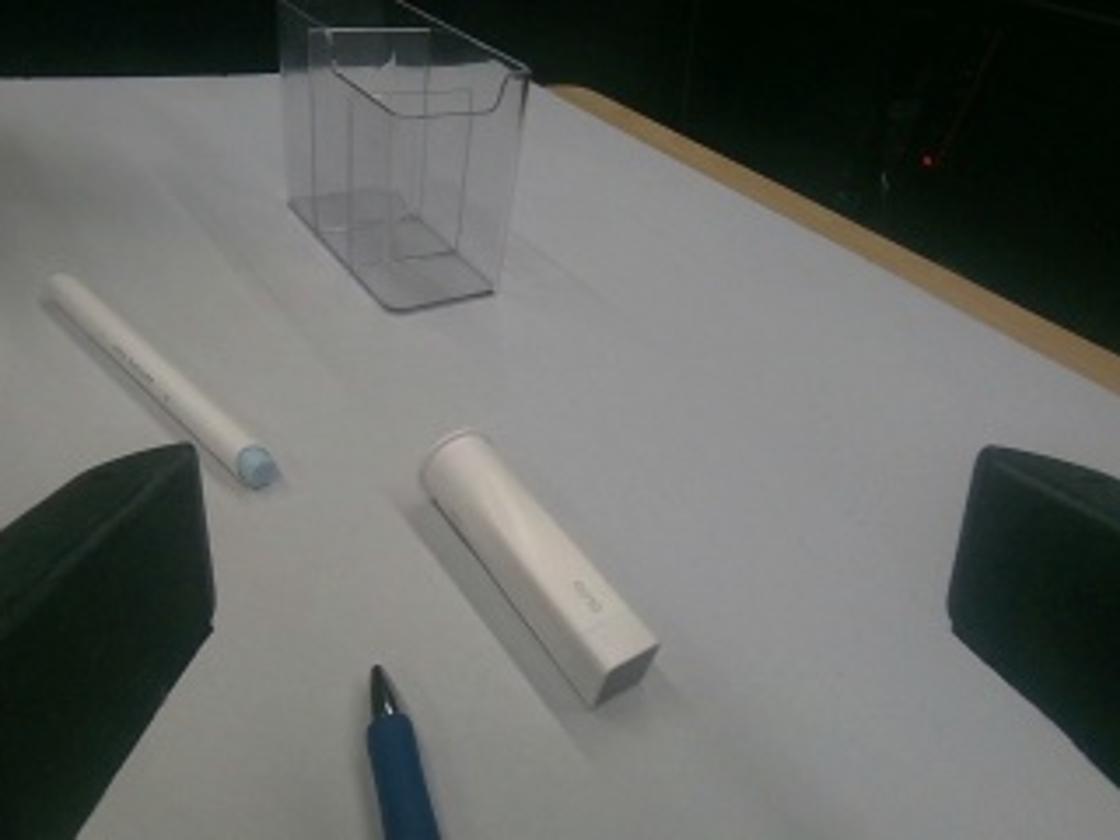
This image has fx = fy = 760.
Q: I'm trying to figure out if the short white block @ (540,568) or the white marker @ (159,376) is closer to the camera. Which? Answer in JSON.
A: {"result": "short white block"}
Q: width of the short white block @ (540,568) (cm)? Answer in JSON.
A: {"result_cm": 2.3}
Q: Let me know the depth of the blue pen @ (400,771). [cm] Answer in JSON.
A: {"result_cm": 16.8}
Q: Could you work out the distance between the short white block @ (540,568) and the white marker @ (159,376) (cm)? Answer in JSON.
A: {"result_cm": 15.2}
